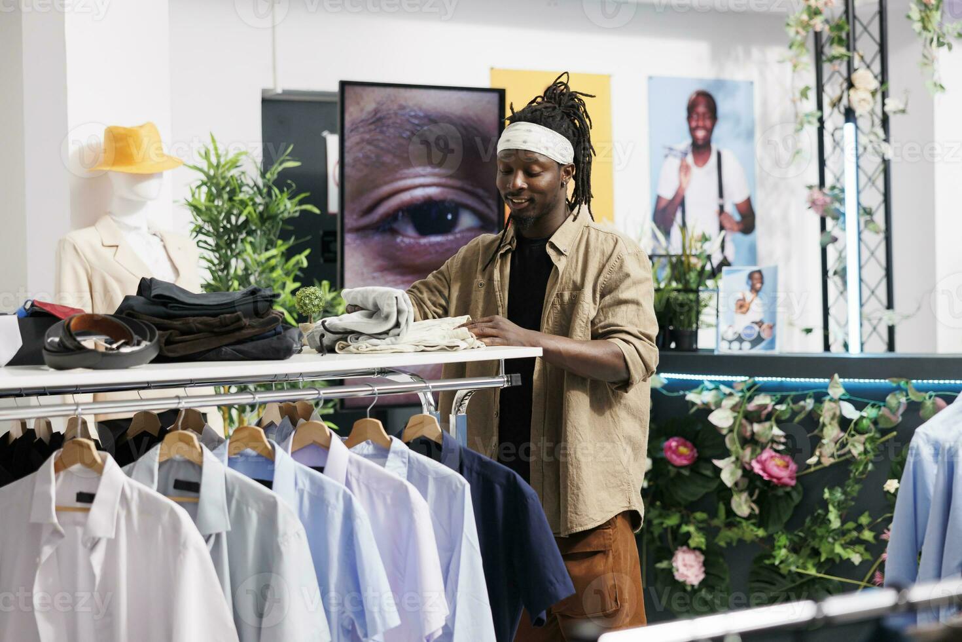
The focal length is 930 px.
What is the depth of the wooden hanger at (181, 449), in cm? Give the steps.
Endpoints: (159, 448), (202, 449)
Physical span ≈ 7.9 cm
Apparent span = √((202 - 159)² + (449 - 448)²) = 43 px
Distance from the camera = focal length × physical span / apparent span = 930 × 7.9 / 43 = 170.9 cm
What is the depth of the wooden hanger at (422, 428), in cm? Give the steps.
Endpoints: (402, 432), (442, 432)
Physical span ≈ 8.6 cm
Apparent span = 442 - 402 = 40 px
Distance from the camera = focal length × physical span / apparent span = 930 × 8.6 / 40 = 199.9 cm
